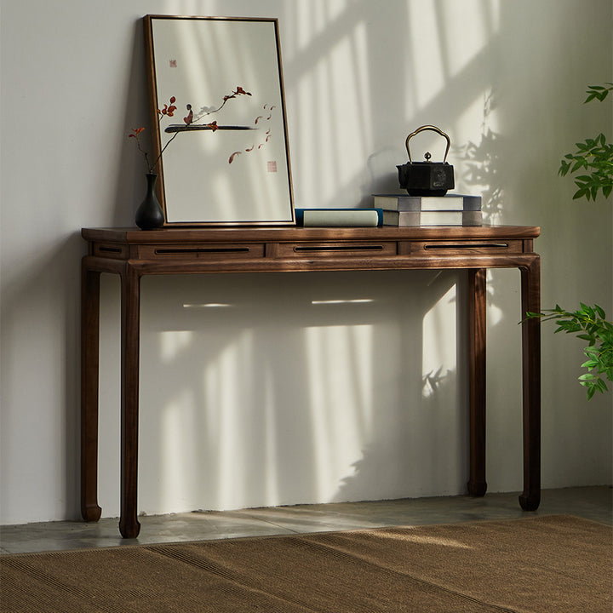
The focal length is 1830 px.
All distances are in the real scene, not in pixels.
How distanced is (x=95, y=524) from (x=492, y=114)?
238 cm

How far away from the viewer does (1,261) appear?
647 centimetres

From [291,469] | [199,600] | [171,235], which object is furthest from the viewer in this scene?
[291,469]

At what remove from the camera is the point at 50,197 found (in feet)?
21.5

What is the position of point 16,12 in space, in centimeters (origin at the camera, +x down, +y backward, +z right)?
(-103, -640, -102)

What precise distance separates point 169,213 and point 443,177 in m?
1.12

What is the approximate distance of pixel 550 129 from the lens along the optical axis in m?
7.64

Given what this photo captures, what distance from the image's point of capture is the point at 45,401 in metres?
6.62

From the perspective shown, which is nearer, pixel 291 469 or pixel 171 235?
pixel 171 235

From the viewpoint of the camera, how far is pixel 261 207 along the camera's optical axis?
6716 mm

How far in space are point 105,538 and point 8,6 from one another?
6.17 feet

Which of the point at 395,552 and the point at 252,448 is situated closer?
the point at 395,552

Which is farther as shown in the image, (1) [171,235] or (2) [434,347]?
(2) [434,347]

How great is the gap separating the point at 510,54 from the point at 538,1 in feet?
0.87

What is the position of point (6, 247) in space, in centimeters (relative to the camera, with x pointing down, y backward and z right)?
(-21, -648, -106)

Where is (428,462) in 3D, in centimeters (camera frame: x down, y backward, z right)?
(64, -750, 50)

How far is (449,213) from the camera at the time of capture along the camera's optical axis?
684 cm

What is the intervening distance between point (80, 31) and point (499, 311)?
2178mm

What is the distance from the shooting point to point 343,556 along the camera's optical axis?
19.2 feet

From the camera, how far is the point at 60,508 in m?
6.66

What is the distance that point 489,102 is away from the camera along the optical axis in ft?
24.6

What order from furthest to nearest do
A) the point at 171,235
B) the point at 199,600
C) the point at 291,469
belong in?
the point at 291,469, the point at 171,235, the point at 199,600

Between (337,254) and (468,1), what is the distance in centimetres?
156
